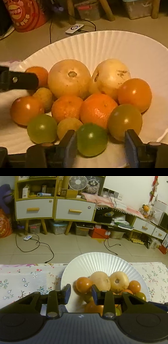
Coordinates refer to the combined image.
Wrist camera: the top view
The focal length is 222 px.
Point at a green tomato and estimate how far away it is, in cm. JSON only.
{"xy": [92, 139], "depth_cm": 17.2}
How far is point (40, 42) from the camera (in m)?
1.126
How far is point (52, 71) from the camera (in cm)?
24.5
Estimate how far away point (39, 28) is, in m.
1.260
